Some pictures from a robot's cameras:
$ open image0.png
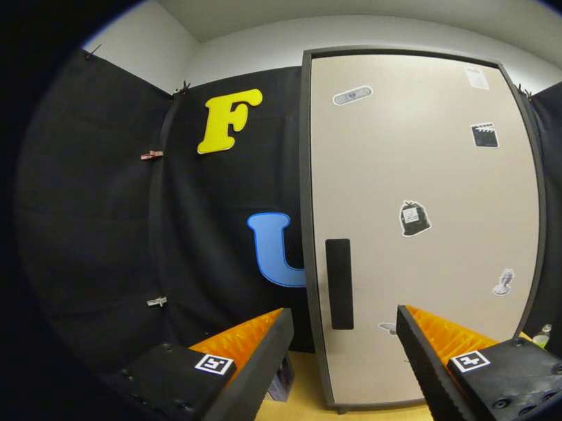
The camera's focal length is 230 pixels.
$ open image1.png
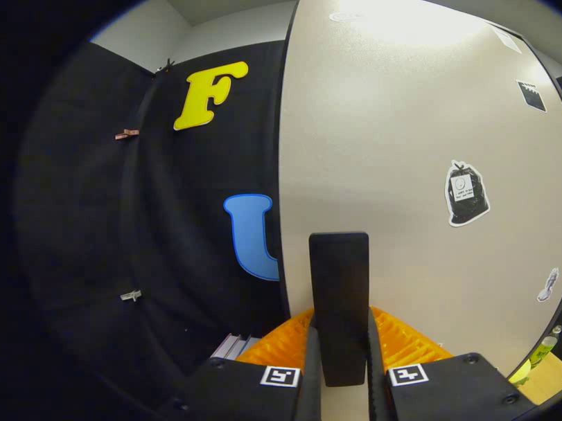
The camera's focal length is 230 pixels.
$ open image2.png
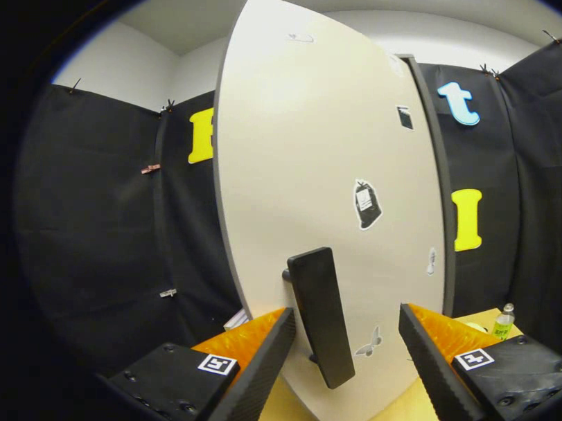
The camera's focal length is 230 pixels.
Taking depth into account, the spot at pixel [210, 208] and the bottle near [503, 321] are 1.11 m apart.
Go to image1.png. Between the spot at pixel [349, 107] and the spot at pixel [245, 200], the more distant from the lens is the spot at pixel [245, 200].
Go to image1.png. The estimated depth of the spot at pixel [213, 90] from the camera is 0.72 m.
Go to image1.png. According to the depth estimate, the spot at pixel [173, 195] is 0.75 m from the camera.
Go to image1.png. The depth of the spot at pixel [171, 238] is 0.75 m.
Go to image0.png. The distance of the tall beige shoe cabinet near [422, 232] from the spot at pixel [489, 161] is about 0.16 m.
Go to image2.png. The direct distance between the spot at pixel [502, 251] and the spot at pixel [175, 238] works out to 1.53 m.
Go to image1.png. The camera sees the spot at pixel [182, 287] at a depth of 0.74 m.
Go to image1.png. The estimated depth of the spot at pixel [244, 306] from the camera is 0.69 m.
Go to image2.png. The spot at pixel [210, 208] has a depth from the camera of 0.95 m.
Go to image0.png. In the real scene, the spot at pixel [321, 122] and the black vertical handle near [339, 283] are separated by 0.26 m, point to point.
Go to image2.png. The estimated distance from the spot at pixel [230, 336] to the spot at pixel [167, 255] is 1.07 m.
